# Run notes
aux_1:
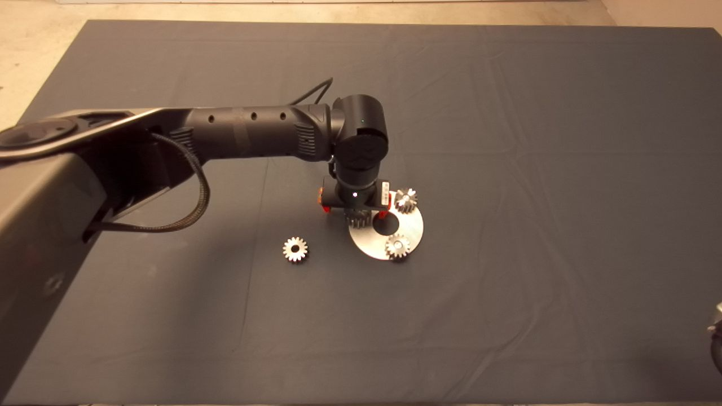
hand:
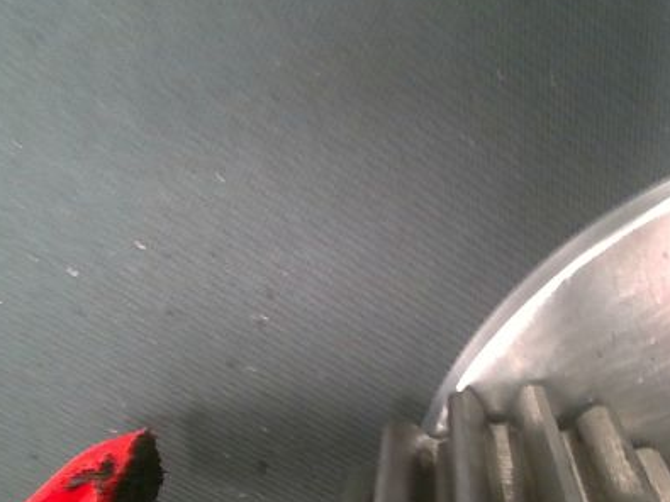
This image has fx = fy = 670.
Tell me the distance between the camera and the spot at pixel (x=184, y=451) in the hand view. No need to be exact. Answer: About 11 centimetres.
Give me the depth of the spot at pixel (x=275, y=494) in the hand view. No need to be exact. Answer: About 11 centimetres.
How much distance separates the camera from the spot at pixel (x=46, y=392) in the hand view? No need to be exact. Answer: About 11 centimetres.
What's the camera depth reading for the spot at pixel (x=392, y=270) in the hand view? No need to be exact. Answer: About 9 centimetres.
